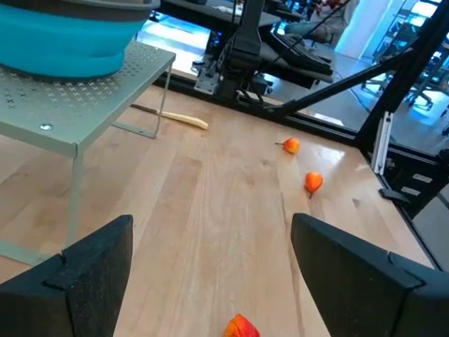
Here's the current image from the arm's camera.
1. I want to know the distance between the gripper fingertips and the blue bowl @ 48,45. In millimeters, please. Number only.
220
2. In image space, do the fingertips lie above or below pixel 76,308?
above
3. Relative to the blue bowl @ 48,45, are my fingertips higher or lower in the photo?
lower
